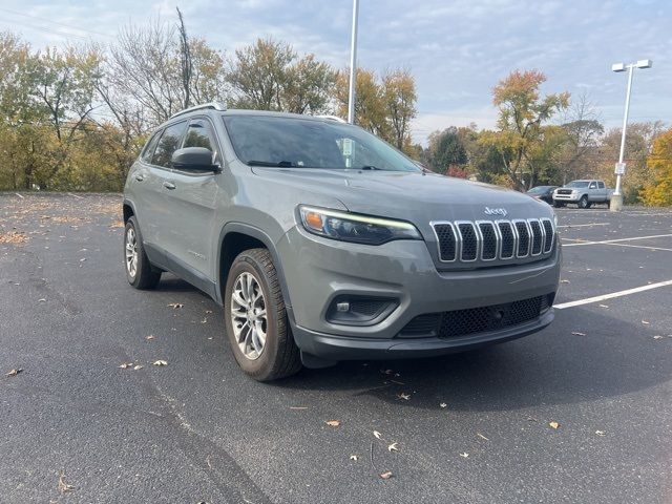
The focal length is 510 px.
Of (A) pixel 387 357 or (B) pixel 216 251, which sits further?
(B) pixel 216 251

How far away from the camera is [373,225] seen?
8.82 feet

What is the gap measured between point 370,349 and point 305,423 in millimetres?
568

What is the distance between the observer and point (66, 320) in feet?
14.6

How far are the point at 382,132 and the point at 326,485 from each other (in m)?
42.9

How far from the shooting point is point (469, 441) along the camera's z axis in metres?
2.66

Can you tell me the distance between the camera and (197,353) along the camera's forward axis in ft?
12.4

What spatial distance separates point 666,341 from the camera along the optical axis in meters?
4.40

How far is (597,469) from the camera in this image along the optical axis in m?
2.45

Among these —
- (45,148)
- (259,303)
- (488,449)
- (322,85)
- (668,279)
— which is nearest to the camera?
(488,449)

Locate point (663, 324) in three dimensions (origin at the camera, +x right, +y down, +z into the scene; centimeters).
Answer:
(316, 70, 490)

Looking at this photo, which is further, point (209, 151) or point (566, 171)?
point (566, 171)

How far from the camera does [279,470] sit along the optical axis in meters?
2.36

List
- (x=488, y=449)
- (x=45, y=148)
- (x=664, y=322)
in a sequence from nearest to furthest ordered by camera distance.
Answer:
1. (x=488, y=449)
2. (x=664, y=322)
3. (x=45, y=148)

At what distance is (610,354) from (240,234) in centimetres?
304

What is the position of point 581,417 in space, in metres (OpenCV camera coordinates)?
(1.44, 0.97, 2.97)

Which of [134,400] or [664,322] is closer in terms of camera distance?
[134,400]

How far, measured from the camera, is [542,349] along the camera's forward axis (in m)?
4.07

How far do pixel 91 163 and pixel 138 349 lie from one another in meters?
30.4

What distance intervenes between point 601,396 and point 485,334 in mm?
1000

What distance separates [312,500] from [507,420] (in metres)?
1.31

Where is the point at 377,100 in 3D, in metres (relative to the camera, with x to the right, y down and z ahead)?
(3.44, -12.59, 42.12)

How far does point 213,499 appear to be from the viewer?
7.02 ft
